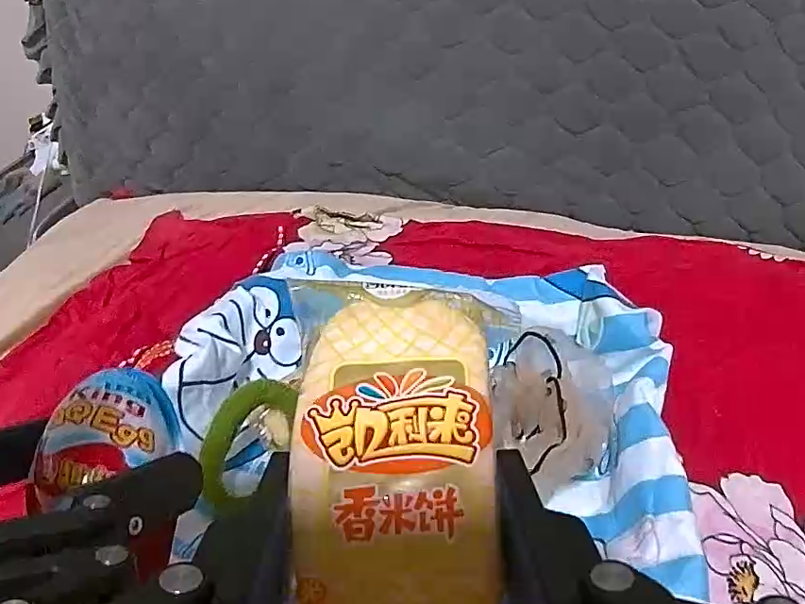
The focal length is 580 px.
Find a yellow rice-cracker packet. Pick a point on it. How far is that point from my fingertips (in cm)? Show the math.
Where the fingertips would meet: pixel (404, 477), depth ≈ 12.9 cm
Yellow rice-cracker packet: pixel (391, 457), depth ≈ 10.5 cm
Ahead = object depth - fingertip depth = 10.5 - 12.9 = -2.4 cm
Right of the fingertips ≈ -0.3 cm
Down from the fingertips ≈ -1.1 cm
Straight-line distance = sqrt(ahead^2 + right^2 + down^2) = sqrt((-2.4)^2 + (-0.3)^2 + (-1.1)^2) = 2.7 cm
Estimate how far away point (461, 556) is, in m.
0.098
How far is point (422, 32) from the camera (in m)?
0.544
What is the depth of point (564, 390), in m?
0.294
